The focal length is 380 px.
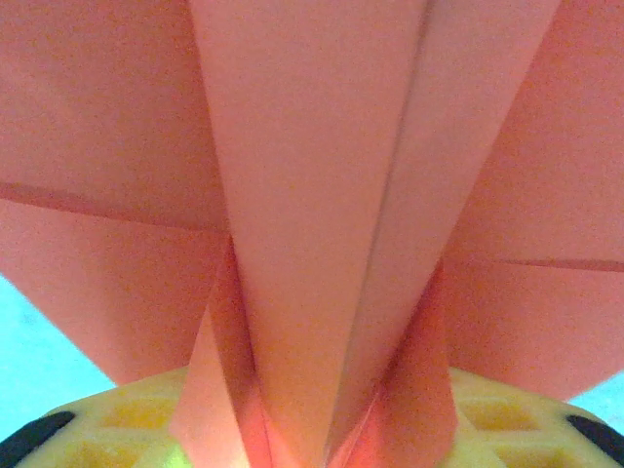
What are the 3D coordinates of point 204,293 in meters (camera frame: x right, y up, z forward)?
(-0.025, -0.014, 0.088)

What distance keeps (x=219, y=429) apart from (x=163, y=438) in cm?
1.4

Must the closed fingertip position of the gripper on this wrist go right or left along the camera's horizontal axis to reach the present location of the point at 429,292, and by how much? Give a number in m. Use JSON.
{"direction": "right", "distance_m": 0.023}

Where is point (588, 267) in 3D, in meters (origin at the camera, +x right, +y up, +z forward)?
(0.058, -0.007, 0.079)

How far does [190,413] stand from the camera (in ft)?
0.21

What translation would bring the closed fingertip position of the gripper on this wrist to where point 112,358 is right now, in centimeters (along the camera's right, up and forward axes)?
(-5.2, -0.2, 0.2)

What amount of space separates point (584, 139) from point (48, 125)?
3.76 inches

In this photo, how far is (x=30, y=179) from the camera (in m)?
0.08

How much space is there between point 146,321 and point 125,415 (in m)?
0.03

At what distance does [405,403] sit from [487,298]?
1.14 inches

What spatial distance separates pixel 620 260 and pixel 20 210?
4.93 inches

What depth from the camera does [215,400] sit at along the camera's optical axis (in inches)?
2.71

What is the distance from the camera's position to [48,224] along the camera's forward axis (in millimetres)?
82

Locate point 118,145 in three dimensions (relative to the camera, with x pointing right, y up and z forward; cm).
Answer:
(-3.7, 1.7, 7.2)

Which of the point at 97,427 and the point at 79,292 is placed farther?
the point at 79,292

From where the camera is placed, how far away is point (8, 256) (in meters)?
0.09

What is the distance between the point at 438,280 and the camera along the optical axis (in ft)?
0.25

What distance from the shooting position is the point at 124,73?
0.213 ft

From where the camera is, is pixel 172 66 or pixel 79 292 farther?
pixel 79 292

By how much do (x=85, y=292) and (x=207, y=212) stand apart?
0.125ft

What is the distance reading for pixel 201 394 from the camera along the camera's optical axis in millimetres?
65

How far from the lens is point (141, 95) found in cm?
6.7

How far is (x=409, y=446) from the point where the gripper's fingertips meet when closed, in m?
0.03
